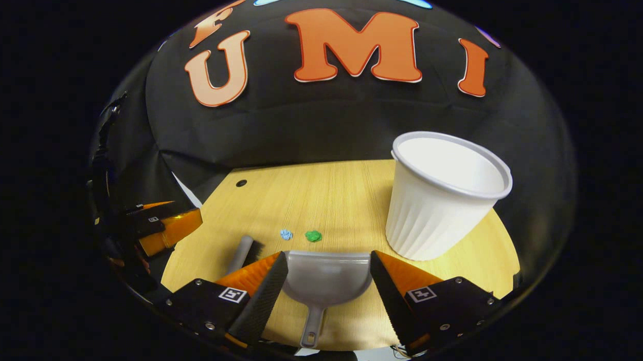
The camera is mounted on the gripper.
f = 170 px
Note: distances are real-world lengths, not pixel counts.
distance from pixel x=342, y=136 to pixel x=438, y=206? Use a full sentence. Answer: Measured in 3D, the distance from pixel x=342, y=136 to pixel x=438, y=206 is 0.445 m.
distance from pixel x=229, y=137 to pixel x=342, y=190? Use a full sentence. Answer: Measured in 3D, the distance from pixel x=229, y=137 to pixel x=342, y=190 is 0.495 m.
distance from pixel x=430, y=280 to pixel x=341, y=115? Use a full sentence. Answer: Measured in 3D, the distance from pixel x=430, y=280 to pixel x=341, y=115 is 0.517 m.
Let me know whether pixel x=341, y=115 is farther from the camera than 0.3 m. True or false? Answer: True.
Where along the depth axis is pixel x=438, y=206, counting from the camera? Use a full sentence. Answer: The camera sees pixel x=438, y=206 at a depth of 0.177 m.
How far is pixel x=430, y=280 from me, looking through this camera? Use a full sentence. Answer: Relative to the camera, pixel x=430, y=280 sits at a depth of 0.075 m.
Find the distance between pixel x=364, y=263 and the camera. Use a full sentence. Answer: From where the picture was taken, pixel x=364, y=263 is about 0.311 m away.
